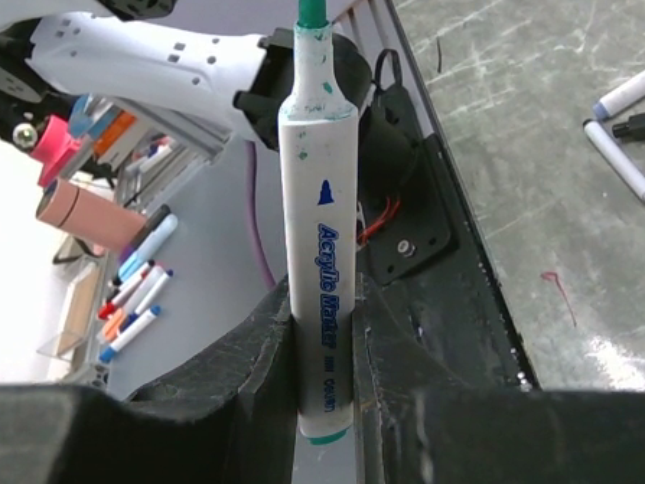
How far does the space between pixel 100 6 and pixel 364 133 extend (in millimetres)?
195

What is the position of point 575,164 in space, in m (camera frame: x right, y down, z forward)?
(0.162, -0.049, 0.354)

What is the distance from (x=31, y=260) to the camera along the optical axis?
97.09 inches

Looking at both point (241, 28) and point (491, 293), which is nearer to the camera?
point (491, 293)

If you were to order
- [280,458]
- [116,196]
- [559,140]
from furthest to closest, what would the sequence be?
1. [116,196]
2. [559,140]
3. [280,458]

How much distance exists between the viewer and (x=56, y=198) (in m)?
0.76

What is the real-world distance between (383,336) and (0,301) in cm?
256.3

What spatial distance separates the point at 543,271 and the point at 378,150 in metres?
0.15

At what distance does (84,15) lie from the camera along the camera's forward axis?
0.41 metres

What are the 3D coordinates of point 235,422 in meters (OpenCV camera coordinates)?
(-0.009, 0.020, 0.064)

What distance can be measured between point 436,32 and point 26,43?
0.35 metres

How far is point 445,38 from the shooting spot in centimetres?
51.3

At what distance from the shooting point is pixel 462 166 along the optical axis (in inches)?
16.83

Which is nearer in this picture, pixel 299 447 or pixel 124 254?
pixel 299 447

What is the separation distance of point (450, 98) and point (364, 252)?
0.494 feet

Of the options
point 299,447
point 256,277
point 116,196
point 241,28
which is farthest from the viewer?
point 116,196

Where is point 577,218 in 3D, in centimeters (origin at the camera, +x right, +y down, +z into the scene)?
(15.6, -1.4, 33.8)

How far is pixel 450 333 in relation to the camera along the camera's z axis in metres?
0.37

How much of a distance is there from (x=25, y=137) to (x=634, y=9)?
3.988 feet

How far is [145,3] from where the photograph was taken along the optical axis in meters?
0.27

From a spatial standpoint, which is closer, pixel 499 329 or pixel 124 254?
pixel 499 329

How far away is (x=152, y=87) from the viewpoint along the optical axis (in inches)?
16.10

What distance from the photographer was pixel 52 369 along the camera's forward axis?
213.0 cm
